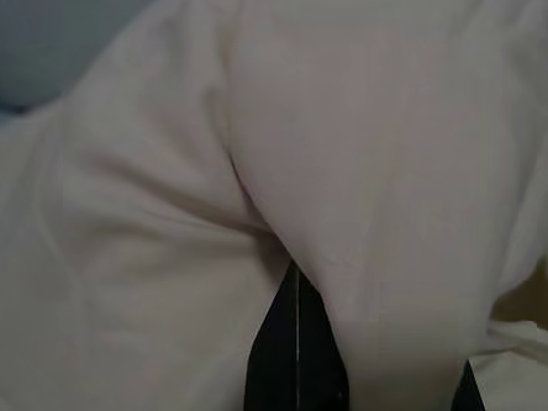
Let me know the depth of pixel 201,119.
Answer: 11.6 cm, roughly.
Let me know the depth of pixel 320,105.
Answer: 8.9 cm, roughly.
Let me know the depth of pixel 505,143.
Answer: 8.2 cm, roughly.
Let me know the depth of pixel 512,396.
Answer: 11.3 cm, roughly.
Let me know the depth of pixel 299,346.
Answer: 6.9 cm, roughly.
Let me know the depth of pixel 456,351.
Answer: 6.5 cm, roughly.
